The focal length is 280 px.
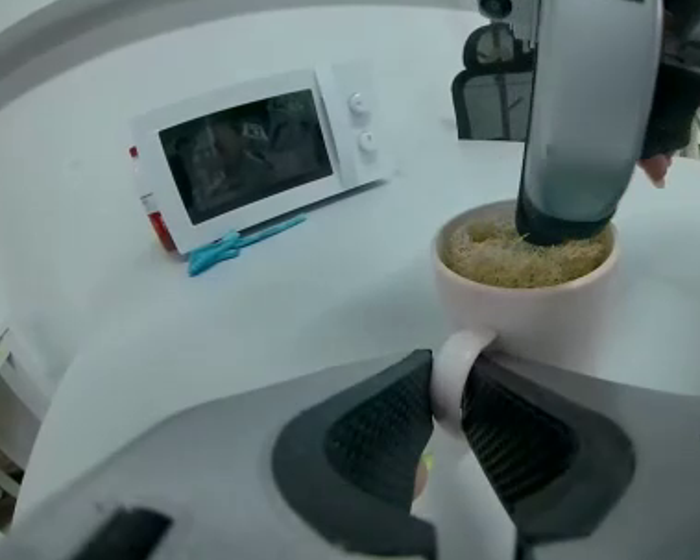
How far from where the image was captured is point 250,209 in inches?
19.78

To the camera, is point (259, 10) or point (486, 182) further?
point (259, 10)

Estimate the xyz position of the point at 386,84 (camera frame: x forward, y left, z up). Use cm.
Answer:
(86.6, -9.6, 71.4)

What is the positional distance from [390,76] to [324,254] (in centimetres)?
87.3

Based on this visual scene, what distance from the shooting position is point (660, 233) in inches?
6.32

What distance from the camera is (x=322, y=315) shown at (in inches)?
10.48

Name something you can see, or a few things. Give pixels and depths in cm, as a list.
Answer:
- cup [529, 302]: 8.7 cm

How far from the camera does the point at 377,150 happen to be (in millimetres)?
515

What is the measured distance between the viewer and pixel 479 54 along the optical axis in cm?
63.3

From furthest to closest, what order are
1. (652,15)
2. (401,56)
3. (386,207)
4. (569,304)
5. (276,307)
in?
(401,56)
(386,207)
(276,307)
(569,304)
(652,15)

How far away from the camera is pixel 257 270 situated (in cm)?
39.2

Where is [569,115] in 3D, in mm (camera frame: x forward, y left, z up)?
(44, -50, 38)

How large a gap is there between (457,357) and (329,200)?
51.8 centimetres

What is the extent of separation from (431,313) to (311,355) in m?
0.10

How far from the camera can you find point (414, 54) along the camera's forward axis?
0.84 m

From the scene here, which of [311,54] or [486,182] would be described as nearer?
[486,182]

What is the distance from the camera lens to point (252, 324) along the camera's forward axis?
29.0cm

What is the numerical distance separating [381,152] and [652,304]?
0.51m
